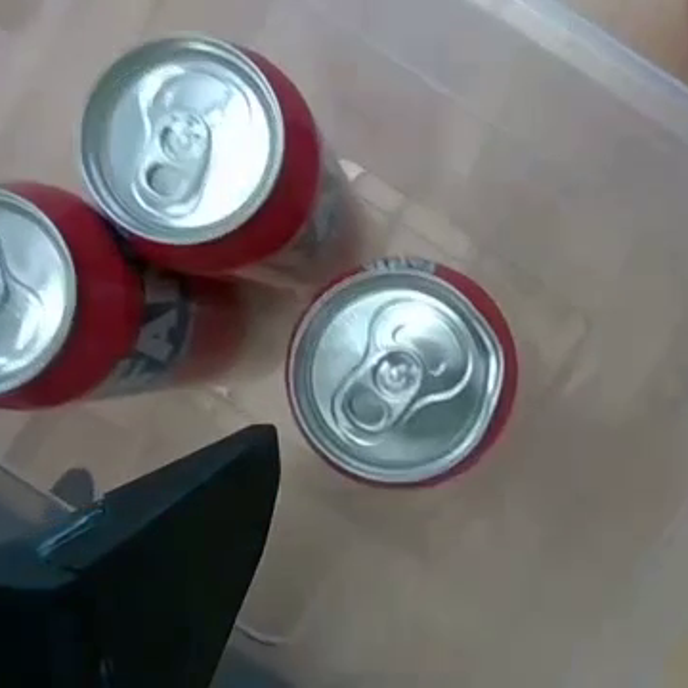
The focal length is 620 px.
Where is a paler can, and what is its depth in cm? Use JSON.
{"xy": [213, 171], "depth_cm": 16.3}
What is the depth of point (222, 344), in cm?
26.8
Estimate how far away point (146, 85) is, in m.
0.164
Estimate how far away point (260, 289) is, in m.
0.283
